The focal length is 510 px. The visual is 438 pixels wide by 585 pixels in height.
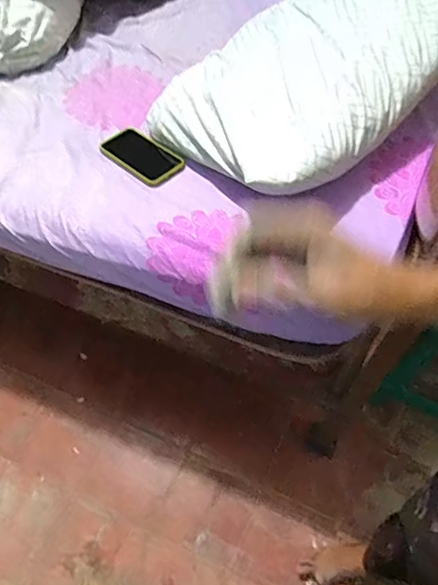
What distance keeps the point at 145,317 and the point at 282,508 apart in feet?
1.914

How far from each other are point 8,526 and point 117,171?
84.5cm

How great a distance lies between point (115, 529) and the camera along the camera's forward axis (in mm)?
1157

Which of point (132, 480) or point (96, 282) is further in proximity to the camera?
point (132, 480)

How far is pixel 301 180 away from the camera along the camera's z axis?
705 millimetres

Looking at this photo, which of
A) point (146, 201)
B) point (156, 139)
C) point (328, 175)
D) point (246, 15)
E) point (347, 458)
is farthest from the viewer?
point (347, 458)

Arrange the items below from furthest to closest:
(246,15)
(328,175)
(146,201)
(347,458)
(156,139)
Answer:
(347,458) → (246,15) → (156,139) → (146,201) → (328,175)

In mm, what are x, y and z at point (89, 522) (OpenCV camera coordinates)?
(-293, 521, 1167)

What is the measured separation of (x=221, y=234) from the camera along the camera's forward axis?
0.787 metres

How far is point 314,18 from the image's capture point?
2.824 ft

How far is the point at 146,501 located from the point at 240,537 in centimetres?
22.9

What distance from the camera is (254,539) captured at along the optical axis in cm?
114.7

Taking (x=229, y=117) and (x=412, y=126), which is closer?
(x=229, y=117)

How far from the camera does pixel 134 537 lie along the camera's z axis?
1149 mm

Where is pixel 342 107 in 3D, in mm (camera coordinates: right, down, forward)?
(184, -276, 762)

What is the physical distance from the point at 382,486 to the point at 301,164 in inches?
33.95

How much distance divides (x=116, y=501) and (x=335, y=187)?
2.811ft

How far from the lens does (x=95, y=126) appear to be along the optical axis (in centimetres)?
97.6

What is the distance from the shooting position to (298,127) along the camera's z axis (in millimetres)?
745

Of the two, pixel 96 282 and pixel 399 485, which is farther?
pixel 399 485

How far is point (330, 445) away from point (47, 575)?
700mm

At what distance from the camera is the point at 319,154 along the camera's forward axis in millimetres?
724

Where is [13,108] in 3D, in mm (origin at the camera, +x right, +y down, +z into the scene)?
(-399, -358, 1012)
